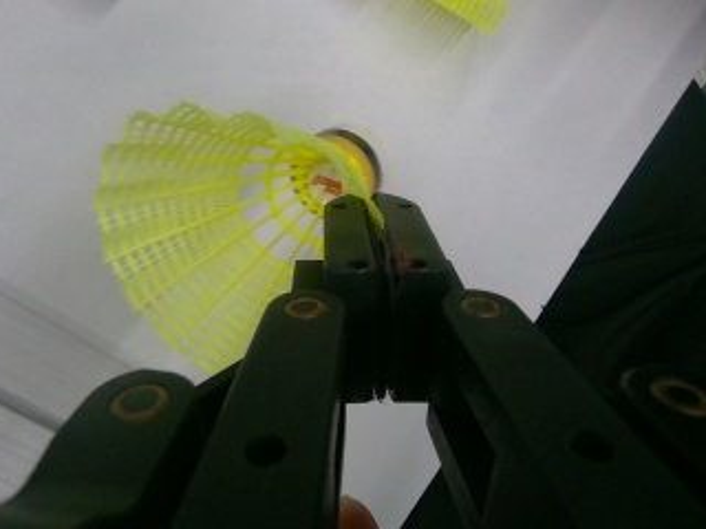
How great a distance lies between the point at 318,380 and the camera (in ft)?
0.20

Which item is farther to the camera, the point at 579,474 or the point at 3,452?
the point at 3,452

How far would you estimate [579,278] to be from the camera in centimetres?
31.0

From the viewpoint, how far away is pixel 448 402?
81mm

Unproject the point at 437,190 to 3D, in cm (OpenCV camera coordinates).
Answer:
(4.0, -3.5, 22.8)

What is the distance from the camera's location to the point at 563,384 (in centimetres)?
6.2

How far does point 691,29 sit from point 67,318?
345mm

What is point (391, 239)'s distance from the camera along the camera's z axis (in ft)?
0.33

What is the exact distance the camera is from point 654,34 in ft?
0.85

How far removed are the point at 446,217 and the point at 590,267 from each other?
13.9 cm

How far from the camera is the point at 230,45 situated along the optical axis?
0.20 metres

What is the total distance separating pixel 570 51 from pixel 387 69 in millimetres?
101

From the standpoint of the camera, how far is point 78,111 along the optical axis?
180 millimetres

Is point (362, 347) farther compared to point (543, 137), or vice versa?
point (543, 137)

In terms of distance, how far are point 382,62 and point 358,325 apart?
16.6 centimetres

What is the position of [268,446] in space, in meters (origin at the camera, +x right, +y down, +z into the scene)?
(-0.010, 0.021, 0.054)

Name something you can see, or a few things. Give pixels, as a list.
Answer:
- yellow shuttlecock (210, 234)

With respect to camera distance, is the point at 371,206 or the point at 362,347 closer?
the point at 362,347
